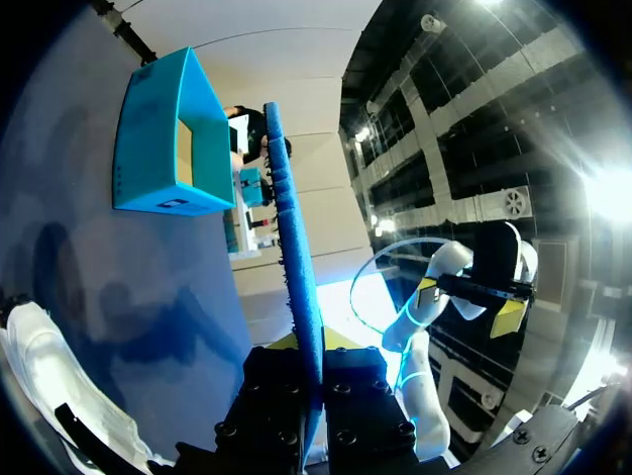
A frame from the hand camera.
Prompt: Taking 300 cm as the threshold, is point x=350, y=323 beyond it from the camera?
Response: no

